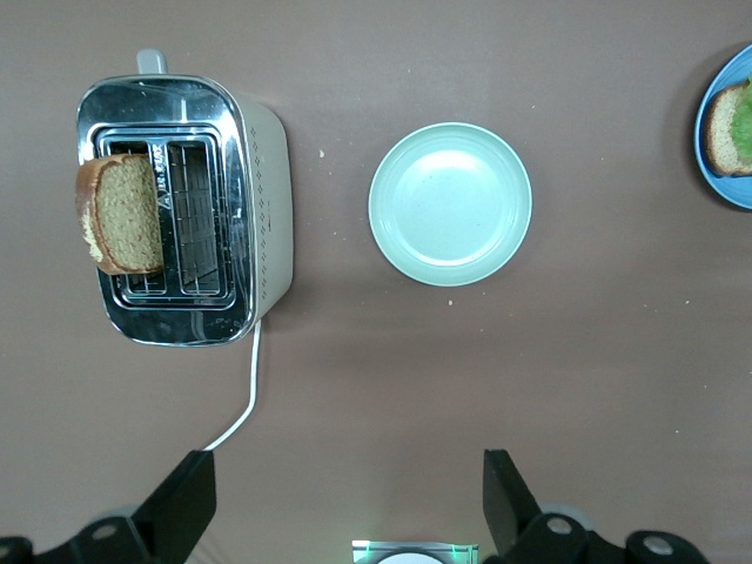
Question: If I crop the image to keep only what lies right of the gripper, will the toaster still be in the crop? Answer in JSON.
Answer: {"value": "no"}

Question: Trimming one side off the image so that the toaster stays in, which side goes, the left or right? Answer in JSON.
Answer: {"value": "right"}

